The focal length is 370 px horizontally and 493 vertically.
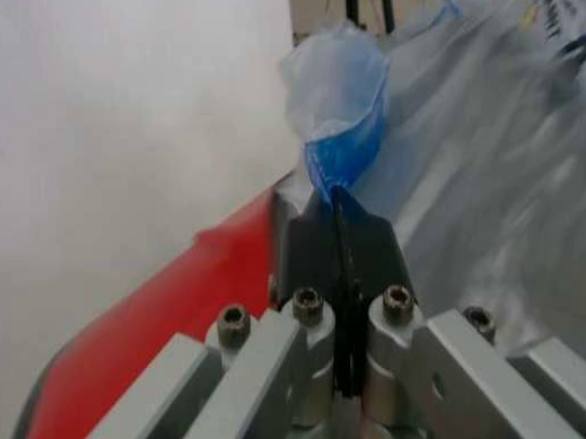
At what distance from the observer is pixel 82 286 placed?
1.432ft

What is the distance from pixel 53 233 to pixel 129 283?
0.116 m

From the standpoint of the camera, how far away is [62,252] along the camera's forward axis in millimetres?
411

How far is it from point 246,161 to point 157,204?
0.692 ft

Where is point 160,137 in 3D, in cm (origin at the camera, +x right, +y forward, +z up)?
(-18.3, 50.9, 8.6)

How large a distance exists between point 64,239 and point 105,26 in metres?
0.189

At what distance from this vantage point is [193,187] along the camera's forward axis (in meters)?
0.575

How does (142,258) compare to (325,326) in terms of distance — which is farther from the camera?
(142,258)

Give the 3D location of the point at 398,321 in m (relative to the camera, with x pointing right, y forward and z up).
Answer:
(0.026, 0.092, -0.019)

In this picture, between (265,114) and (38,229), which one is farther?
(265,114)

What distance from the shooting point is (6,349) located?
1.225ft

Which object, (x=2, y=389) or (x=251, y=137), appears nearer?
(x=2, y=389)

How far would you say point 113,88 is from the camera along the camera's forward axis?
0.439 meters

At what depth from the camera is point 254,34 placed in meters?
0.662

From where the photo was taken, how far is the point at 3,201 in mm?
355

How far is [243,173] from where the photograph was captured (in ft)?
2.235

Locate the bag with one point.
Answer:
[340, 116]

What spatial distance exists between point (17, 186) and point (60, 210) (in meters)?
0.046
